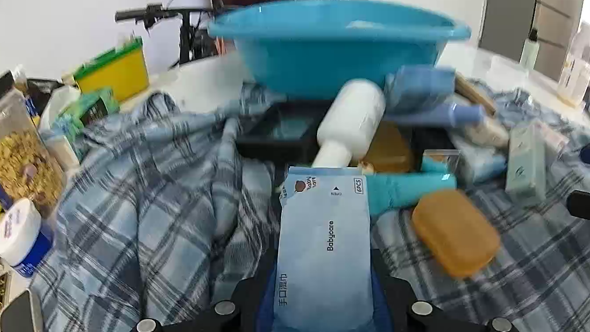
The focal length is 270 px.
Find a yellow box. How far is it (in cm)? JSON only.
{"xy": [115, 68], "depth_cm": 31.4}
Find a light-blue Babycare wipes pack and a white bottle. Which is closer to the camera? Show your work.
Light-blue Babycare wipes pack: pixel (323, 241), depth ≈ 11.2 cm
White bottle: pixel (354, 117), depth ≈ 18.7 cm
Depths: 11.2 < 18.7
Closer to the camera: light-blue Babycare wipes pack
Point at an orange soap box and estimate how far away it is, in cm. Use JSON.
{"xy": [456, 232], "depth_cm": 15.0}
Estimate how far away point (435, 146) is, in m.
0.198
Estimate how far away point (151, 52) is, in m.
1.151
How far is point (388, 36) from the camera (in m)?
0.192
